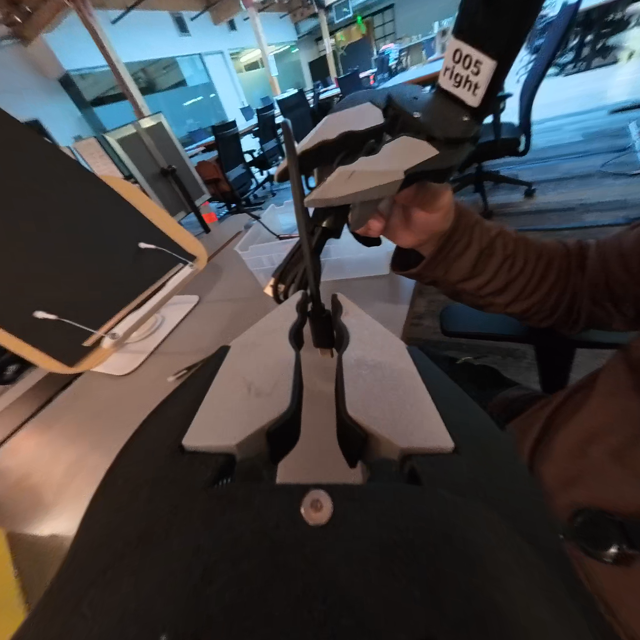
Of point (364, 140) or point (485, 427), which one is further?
point (364, 140)

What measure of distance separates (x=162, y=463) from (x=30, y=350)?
0.47 meters

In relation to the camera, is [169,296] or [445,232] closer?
[445,232]

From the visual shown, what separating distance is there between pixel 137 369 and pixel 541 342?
0.66 metres

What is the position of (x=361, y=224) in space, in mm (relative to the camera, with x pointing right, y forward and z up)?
(33, 211, 75)

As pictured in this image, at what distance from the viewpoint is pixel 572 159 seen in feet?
7.20

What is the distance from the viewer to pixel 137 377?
1.549 ft

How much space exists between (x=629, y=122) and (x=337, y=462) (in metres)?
3.93

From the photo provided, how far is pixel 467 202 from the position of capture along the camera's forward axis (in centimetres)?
215.7

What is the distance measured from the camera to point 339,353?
0.11 meters

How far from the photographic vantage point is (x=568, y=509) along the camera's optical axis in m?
0.21

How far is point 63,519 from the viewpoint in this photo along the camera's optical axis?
31.6cm

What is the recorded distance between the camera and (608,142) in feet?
7.32

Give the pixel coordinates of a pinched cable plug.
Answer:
(322, 329)

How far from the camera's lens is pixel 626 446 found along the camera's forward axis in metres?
0.21

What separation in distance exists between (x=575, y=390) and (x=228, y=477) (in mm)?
345

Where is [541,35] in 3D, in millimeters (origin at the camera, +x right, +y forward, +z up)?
(3504, 4241, 4499)

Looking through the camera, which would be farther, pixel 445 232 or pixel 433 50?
pixel 433 50
